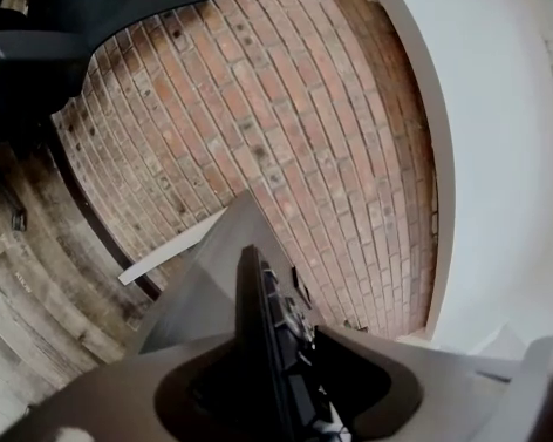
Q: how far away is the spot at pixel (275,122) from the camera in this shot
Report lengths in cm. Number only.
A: 51.2
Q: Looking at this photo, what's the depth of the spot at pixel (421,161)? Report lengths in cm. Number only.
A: 53.9
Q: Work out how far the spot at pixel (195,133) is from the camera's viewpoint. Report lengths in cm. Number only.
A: 51.6
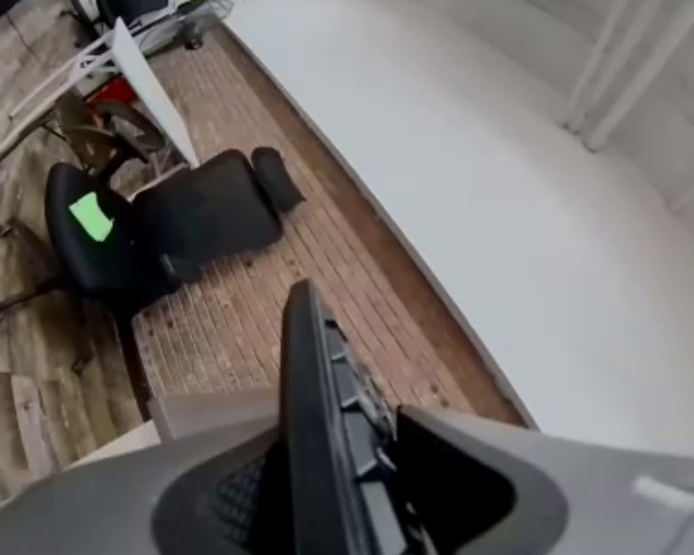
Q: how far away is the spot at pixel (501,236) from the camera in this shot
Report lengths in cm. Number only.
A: 106.4
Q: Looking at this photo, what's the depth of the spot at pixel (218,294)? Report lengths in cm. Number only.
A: 120.9
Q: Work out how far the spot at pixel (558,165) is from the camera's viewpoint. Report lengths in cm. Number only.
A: 118.2
